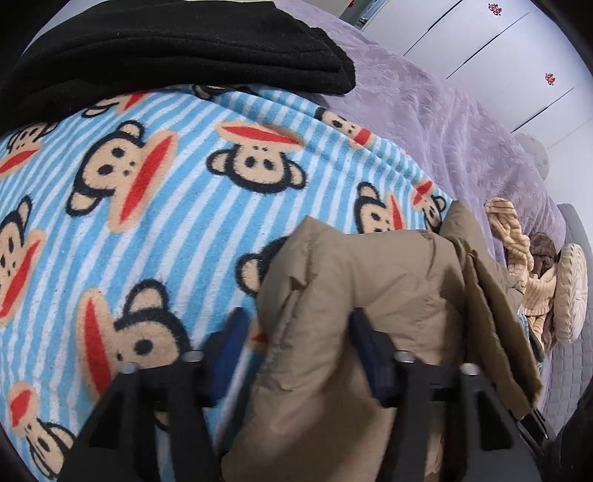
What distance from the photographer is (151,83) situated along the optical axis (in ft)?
0.415

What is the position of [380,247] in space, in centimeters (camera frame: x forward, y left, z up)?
(14.8, -5.5, 0.4)

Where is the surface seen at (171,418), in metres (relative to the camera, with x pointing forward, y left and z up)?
(0.045, 0.036, -0.047)

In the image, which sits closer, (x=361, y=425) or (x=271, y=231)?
(x=361, y=425)

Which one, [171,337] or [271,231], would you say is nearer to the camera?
[171,337]

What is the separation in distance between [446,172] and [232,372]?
1.513 ft

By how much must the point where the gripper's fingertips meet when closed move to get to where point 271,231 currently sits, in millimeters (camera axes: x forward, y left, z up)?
(16, 17, 48)

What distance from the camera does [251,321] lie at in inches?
4.74

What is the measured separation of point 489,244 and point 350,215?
0.476 meters

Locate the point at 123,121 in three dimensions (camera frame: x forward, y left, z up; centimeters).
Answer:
(11.2, 13.3, 10.0)

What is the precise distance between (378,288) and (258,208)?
9.1 centimetres

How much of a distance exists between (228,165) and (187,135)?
4.2 cm

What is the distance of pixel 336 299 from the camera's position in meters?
0.103

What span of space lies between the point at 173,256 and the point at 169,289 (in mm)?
19

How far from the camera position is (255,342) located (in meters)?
0.118

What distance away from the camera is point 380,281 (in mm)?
124

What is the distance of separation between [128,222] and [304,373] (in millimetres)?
121

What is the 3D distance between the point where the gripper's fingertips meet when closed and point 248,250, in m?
0.047

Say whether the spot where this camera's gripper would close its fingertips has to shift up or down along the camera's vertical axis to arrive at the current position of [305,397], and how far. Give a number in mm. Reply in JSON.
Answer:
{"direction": "down", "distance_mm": 29}

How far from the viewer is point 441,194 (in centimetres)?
27.0

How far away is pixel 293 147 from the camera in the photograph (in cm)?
18.2

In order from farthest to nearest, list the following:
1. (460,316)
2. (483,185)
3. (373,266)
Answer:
(483,185) → (460,316) → (373,266)

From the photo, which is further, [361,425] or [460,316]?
[460,316]

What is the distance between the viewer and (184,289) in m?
0.108

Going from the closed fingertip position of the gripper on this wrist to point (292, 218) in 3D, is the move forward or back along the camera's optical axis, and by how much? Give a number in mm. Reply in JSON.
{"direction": "forward", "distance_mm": 28}

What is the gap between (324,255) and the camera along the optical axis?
10.8 cm

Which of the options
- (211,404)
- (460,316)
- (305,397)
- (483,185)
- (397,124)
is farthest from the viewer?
(483,185)
